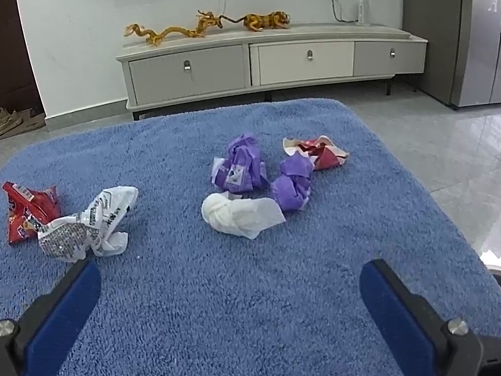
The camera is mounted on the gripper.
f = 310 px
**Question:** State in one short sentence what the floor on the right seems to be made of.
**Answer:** The floor seems to be made of glossy tiles.

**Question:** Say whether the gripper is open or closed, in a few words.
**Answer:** The gripper is open.

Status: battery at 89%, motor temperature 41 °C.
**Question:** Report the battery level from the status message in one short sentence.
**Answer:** The battery is at 89%.

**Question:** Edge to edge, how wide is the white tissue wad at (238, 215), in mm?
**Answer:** 33mm

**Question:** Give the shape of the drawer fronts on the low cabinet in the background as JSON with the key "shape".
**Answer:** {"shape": "rectangular"}

